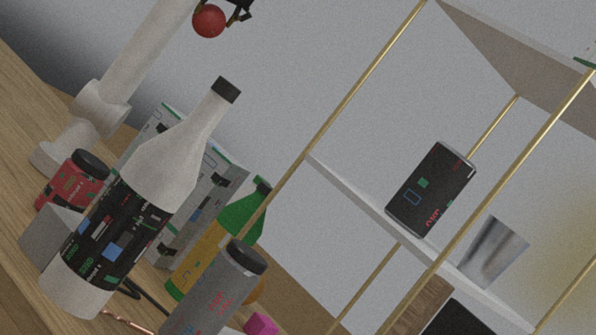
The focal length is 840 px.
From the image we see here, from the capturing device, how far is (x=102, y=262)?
900mm

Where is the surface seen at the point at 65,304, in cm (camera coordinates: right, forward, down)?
(-25.0, 90.4, 14.7)

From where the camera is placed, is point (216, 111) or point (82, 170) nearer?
point (216, 111)

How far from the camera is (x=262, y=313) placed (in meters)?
1.452

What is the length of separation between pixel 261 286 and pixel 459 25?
523 mm

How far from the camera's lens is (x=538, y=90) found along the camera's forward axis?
1.176 m

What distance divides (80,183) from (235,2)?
2.620 feet

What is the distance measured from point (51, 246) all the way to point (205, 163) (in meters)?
0.352

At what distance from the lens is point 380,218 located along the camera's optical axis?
1.010 m

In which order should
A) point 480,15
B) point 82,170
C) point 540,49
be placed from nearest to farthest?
1. point 540,49
2. point 480,15
3. point 82,170

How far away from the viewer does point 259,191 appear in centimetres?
119.8

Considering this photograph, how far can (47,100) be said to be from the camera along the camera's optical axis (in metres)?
1.778

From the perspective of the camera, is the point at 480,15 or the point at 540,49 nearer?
the point at 540,49

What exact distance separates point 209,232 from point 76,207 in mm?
191

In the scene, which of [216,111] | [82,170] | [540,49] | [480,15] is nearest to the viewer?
[216,111]

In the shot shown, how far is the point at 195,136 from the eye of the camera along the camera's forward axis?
90.8 centimetres

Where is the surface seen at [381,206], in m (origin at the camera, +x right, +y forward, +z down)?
(0.120, 1.212, 0.056)

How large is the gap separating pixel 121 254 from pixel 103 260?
0.020 metres

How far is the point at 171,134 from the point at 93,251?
0.150m

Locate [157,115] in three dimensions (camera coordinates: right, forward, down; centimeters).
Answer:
(-21.9, 131.7, -8.1)

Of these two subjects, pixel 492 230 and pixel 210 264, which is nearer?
pixel 210 264

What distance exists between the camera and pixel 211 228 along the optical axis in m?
1.199

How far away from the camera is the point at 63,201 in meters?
1.110
